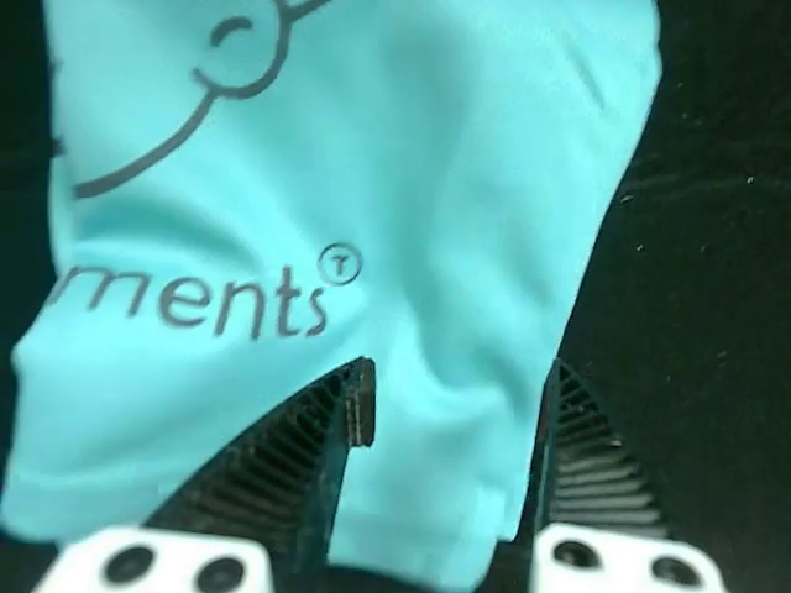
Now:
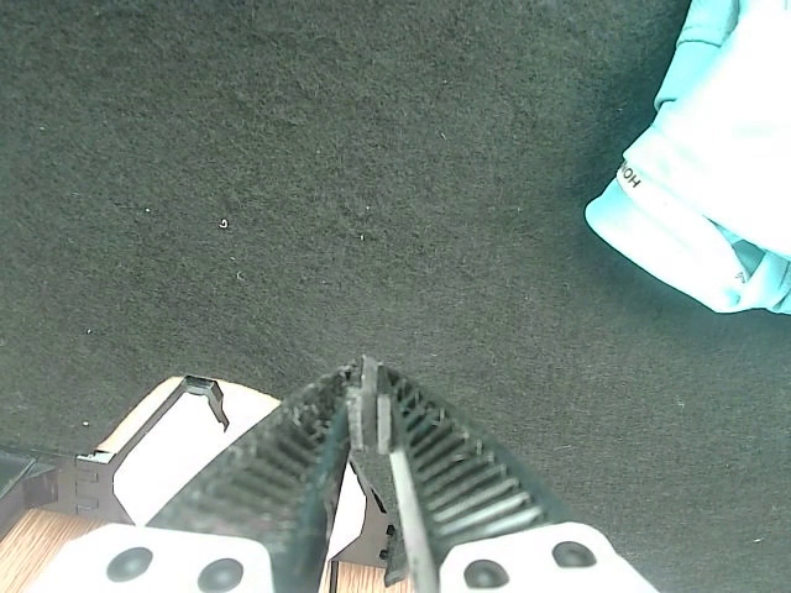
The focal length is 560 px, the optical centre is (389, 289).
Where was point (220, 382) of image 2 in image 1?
out of view
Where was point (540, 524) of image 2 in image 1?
on the gripper
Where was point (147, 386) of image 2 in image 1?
out of view
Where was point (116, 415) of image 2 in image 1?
out of view
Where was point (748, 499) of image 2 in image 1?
out of view
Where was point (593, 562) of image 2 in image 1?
on the gripper
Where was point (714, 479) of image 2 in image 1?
out of view
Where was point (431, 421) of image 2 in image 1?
on the gripper
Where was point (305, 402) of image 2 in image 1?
on the gripper
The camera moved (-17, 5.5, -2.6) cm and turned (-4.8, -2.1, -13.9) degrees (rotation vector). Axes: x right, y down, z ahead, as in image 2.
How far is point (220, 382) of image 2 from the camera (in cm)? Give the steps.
Same point in image 1: out of view, so can't triangulate
Depth: about 24.8 cm
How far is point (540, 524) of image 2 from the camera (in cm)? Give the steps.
Same point in image 1: it moves with the camera, so can't triangulate
Depth: about 8.5 cm
